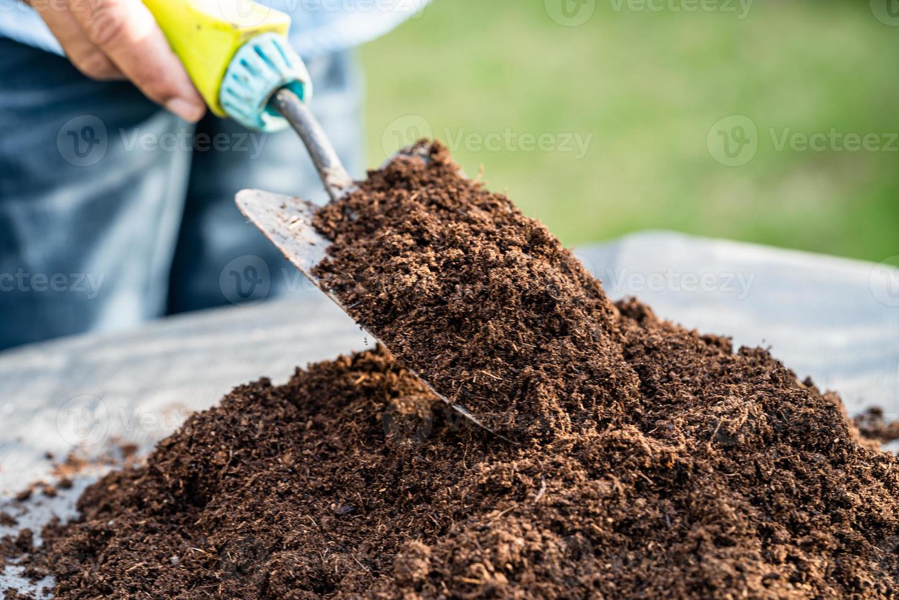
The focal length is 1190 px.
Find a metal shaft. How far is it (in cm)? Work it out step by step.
Position in the image: (314, 142)
Edges: (281, 89), (345, 193)
Span in pixels = √((345 − 281)² + (193 − 89)²) = 122 px
Physical span ≈ 4.5 cm
Depth = focal length × physical span ÷ span in pixels = 1190 × 4.5 ÷ 122 = 43.9 cm
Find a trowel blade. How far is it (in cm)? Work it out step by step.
Position in the image: (306, 247)
Edges: (250, 190), (491, 431)
Span in pixels = √((491 − 250)² + (431 − 190)²) = 341 px
Physical span ≈ 12.0 cm
Depth = focal length × physical span ÷ span in pixels = 1190 × 12.0 ÷ 341 = 41.9 cm
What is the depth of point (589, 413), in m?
0.375
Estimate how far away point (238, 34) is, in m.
0.430
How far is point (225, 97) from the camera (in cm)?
44.6
